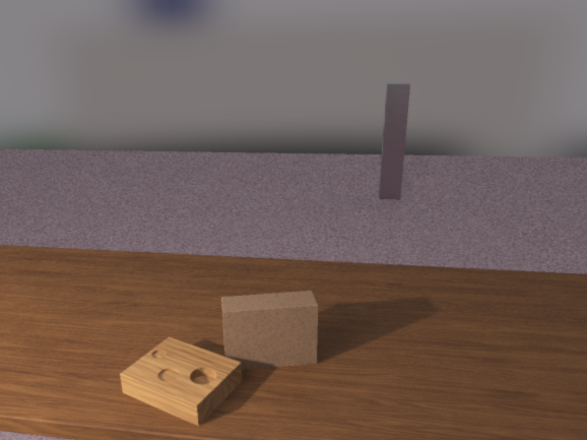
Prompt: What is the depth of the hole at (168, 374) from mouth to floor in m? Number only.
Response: 0.004

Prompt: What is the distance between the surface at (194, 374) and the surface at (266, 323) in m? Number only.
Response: 0.128

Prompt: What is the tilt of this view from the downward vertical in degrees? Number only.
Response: 69

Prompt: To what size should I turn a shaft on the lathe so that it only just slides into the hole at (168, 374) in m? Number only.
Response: 0.031

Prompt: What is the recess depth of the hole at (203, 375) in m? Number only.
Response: 0.015

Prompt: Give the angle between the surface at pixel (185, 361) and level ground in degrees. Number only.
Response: 0

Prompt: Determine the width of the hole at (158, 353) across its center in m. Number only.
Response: 0.022

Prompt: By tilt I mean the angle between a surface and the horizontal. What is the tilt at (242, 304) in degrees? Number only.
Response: 0

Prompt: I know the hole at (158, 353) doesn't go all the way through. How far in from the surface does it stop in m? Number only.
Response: 0.004

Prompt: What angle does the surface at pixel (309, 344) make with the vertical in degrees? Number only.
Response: 0

